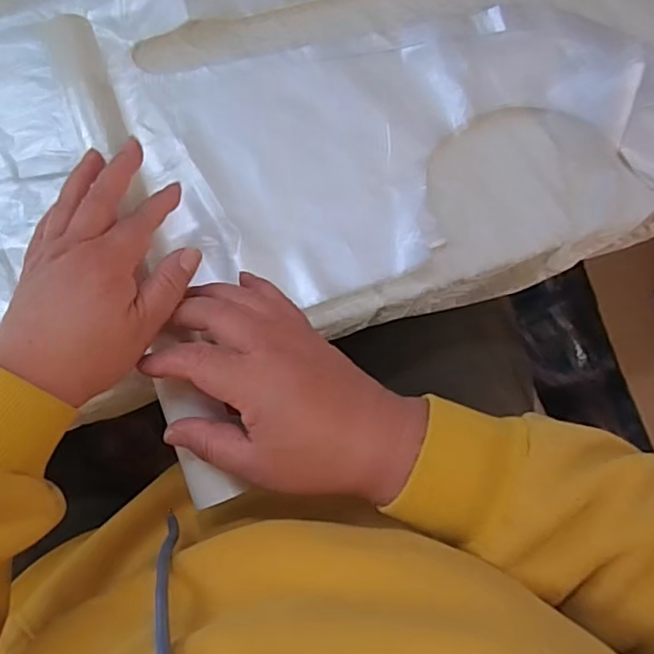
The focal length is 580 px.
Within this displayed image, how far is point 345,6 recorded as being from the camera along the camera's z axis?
47.1 centimetres

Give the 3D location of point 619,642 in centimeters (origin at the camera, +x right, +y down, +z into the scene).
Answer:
(13.1, 14.5, 30.1)

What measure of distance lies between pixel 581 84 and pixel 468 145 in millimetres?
92

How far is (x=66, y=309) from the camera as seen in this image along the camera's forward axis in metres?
0.296

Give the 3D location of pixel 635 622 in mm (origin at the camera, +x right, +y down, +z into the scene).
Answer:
(136, 134, 299)

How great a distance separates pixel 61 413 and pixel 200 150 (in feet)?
0.722

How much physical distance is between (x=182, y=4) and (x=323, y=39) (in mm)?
116

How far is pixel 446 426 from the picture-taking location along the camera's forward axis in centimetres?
32.0

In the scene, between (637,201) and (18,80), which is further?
(637,201)

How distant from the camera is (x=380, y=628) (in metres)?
0.229

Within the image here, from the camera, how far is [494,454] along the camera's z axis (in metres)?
0.312

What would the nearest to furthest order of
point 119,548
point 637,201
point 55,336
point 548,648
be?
point 548,648 → point 55,336 → point 119,548 → point 637,201

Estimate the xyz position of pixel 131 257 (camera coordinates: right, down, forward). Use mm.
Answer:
(-116, -41, 324)

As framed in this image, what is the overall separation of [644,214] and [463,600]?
35.9 cm

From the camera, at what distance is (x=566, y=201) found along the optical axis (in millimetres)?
465

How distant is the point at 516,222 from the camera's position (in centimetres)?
45.9

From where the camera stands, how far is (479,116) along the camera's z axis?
0.472 metres

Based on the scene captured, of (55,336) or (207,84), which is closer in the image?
(55,336)

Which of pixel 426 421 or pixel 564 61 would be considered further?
pixel 564 61

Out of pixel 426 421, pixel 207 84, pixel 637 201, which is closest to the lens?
pixel 426 421

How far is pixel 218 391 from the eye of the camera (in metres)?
0.306

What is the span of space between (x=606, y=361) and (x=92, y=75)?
648mm

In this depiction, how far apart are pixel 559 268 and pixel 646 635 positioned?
0.263 metres
